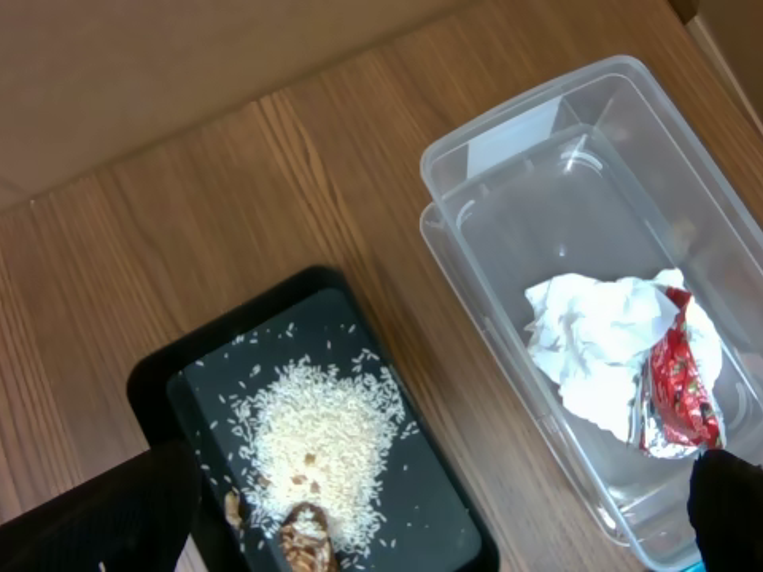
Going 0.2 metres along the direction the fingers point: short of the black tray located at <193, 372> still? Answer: yes
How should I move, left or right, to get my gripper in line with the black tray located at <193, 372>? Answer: left
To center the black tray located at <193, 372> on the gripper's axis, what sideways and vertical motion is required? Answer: left by 0.210 metres and down by 0.177 metres
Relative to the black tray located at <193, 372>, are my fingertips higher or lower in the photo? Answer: lower
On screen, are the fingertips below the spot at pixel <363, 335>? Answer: yes
